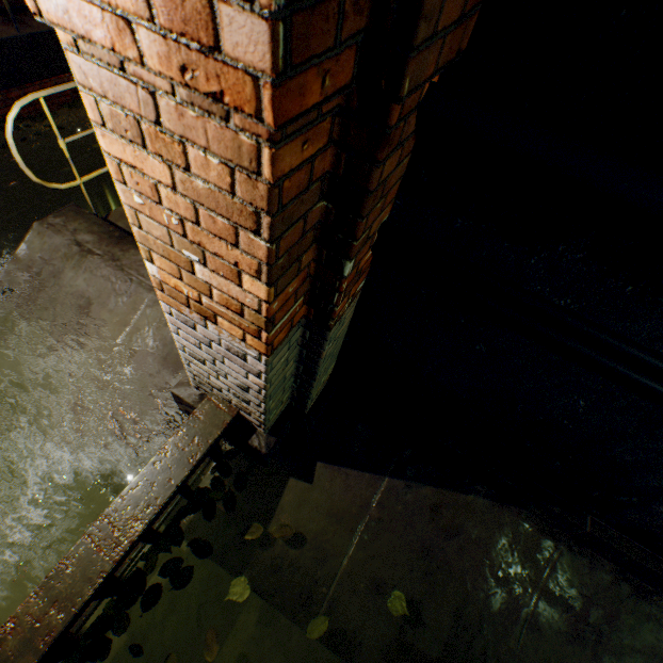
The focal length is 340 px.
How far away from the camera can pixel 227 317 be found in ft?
4.74

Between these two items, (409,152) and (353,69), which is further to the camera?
(409,152)

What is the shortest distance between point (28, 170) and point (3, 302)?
46.8 inches

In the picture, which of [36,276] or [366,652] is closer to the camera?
[366,652]

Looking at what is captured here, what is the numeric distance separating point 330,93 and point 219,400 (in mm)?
2012

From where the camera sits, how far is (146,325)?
2.99 metres

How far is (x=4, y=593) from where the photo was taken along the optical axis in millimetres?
2165

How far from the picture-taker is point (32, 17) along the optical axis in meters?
6.32

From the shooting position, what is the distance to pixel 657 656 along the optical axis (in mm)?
2280

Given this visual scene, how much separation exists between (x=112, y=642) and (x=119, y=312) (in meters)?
2.31

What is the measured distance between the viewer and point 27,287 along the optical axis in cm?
313

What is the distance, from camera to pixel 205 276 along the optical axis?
1302 mm

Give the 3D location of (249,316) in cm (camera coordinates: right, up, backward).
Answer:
(-32, 6, -134)

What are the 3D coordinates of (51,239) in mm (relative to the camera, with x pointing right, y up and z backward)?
(-2650, 873, -3211)

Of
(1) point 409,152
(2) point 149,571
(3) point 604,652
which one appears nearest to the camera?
(1) point 409,152

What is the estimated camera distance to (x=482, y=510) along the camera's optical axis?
8.23 feet

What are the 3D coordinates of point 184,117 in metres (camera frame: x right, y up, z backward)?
(-0.36, 0.52, -0.82)

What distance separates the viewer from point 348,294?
5.11ft

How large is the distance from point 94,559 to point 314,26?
239 centimetres

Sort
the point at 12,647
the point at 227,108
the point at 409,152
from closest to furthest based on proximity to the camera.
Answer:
the point at 227,108 → the point at 409,152 → the point at 12,647

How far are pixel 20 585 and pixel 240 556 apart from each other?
1.38 metres

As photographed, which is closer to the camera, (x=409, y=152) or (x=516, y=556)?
(x=409, y=152)

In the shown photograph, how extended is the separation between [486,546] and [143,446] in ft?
8.72
